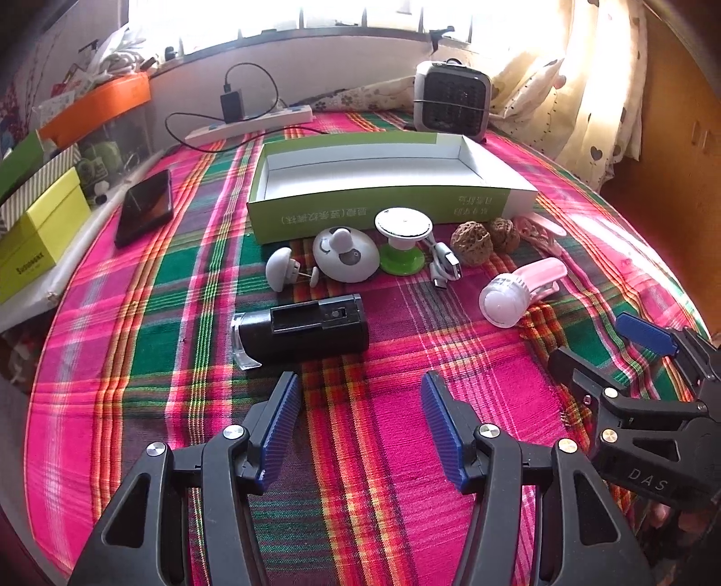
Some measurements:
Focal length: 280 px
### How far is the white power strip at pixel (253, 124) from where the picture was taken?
41.2cm

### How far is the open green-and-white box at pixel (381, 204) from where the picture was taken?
18.5cm

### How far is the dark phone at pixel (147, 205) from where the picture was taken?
23.6cm

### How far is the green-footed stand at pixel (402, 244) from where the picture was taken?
15.7cm

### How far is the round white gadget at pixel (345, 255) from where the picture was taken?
15.7cm

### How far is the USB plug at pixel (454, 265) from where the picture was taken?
15.5cm

